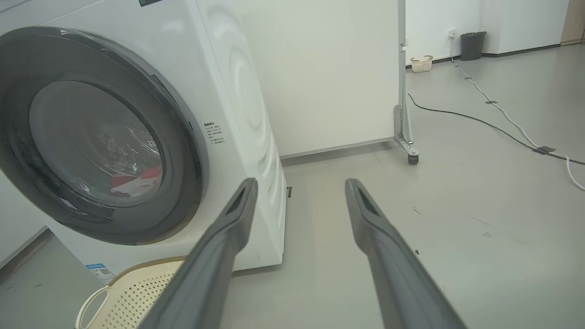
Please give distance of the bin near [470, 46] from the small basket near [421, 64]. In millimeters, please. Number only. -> 470
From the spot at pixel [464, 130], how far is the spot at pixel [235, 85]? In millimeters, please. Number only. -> 1110
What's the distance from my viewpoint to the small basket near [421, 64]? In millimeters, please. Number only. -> 2245
